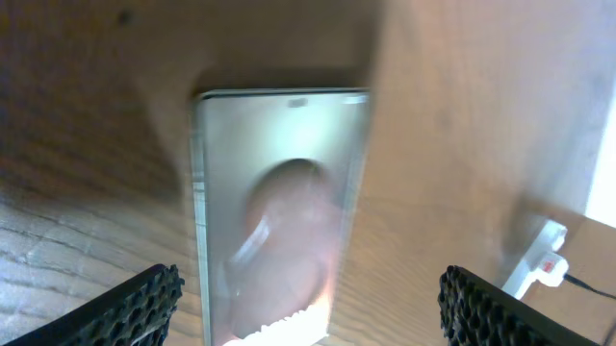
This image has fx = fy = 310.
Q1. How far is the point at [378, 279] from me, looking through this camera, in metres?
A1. 0.242 m

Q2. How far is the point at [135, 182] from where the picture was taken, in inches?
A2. 4.1 in

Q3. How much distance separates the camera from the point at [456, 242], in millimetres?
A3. 318 mm

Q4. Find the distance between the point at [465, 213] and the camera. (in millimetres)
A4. 300 mm

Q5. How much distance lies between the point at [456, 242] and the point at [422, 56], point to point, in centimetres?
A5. 22.0 cm

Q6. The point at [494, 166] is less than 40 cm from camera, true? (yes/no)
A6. Yes

